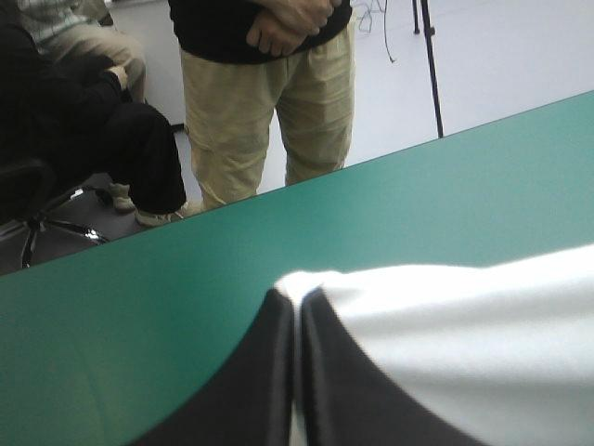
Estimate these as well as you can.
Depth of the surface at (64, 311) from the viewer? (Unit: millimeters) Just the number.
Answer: 590
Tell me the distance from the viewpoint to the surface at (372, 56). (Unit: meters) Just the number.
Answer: 2.262
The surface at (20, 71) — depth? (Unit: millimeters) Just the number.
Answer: 1129
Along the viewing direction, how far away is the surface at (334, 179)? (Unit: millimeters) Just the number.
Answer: 691
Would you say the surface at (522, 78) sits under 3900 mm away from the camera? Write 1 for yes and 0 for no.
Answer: 1
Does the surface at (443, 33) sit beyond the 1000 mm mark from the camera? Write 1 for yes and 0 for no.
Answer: 1
